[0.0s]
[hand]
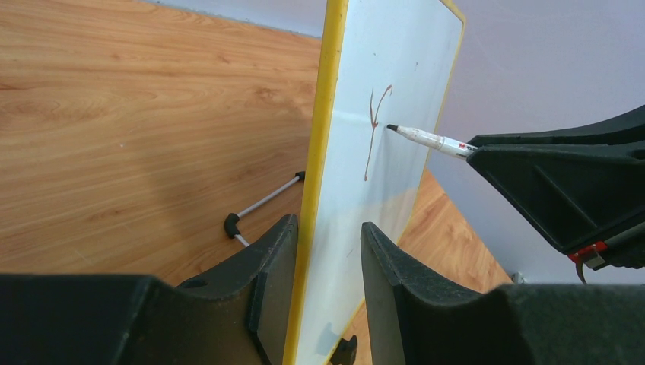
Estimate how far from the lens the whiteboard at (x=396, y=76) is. It's about 185 millimeters away.
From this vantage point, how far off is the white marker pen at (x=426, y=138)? That's 202 millimeters.
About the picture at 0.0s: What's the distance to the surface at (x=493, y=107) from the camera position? Roughly 709 millimeters from the viewpoint.
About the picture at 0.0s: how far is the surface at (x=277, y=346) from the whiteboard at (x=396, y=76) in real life Best guess: 150 millimeters.
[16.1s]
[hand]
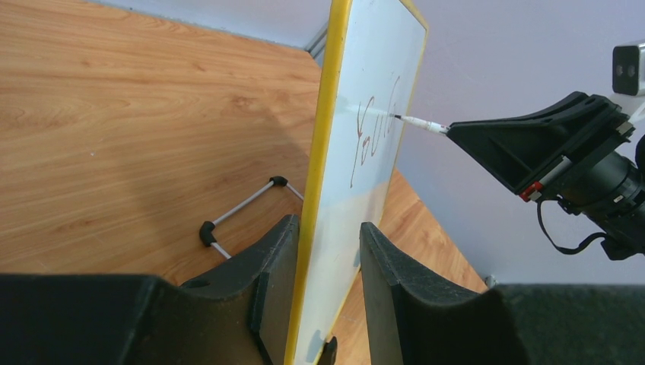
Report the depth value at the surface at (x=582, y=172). Maybe 266 millimeters.
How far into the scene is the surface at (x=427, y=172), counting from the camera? The camera is 802 millimeters from the surface at (x=427, y=172).
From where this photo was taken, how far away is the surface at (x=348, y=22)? Roughly 116 millimeters.
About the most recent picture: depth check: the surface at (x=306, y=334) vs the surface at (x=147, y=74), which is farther The surface at (x=147, y=74) is further.
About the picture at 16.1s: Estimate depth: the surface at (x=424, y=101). Looks like 764 millimeters.
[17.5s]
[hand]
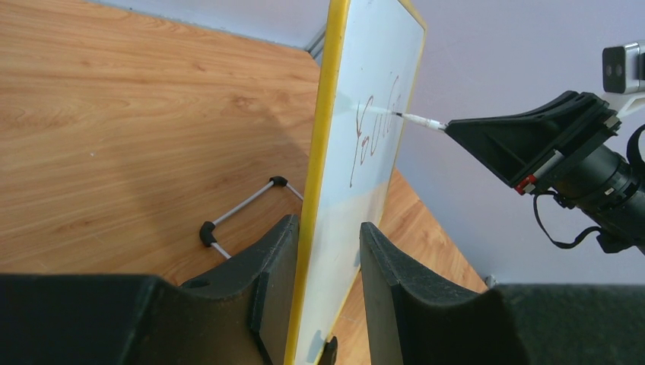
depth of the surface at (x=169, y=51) 419 millimeters from the camera.
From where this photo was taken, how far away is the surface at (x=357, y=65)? 142 millimeters.
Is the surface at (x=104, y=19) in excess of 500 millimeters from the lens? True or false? False
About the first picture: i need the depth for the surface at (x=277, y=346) It's about 99 millimeters away.
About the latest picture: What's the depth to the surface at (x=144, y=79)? Maybe 359 millimeters.
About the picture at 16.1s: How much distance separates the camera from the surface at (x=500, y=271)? Maybe 785 millimeters.
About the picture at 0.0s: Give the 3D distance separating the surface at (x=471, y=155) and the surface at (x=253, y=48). Around 436 millimeters, point to point.
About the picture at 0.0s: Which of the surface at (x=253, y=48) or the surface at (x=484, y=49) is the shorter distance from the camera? The surface at (x=253, y=48), by the look of it.
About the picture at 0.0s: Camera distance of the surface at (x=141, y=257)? Approximately 241 millimeters.
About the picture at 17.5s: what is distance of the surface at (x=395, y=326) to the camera Its depth is about 64 millimeters.
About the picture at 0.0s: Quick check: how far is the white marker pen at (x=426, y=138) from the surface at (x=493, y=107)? roughly 605 millimeters
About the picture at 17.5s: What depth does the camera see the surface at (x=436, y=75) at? The camera is 740 millimeters from the surface at (x=436, y=75).
